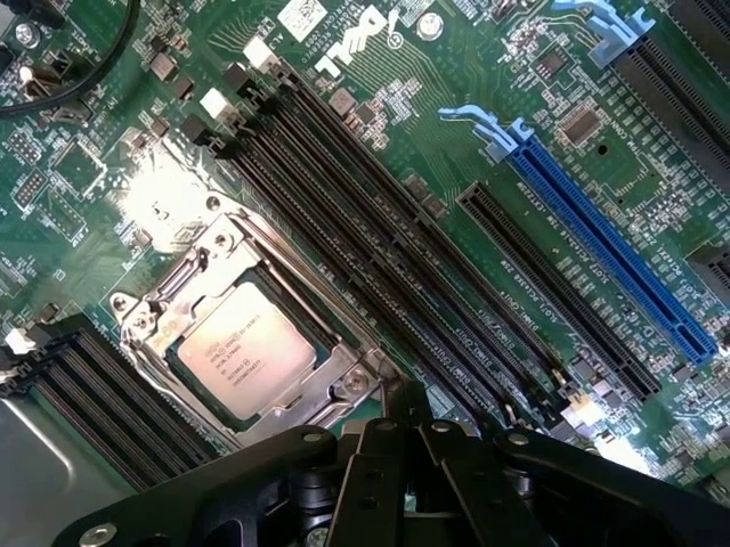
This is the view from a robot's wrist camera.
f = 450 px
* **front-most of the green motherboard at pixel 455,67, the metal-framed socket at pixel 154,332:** The green motherboard
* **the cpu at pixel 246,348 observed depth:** 0.161 m
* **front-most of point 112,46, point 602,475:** Point 602,475
